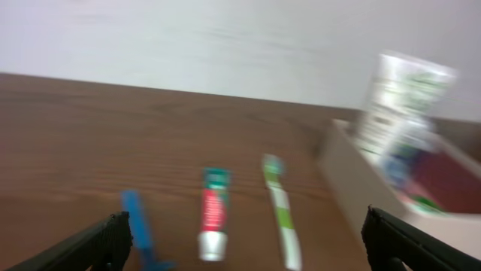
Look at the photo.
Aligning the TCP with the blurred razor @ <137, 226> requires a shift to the left.
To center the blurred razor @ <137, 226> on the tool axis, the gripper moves 0.113 metres to the left and 0.130 metres down.
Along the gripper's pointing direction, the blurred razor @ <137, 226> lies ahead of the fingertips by 0.122 metres.
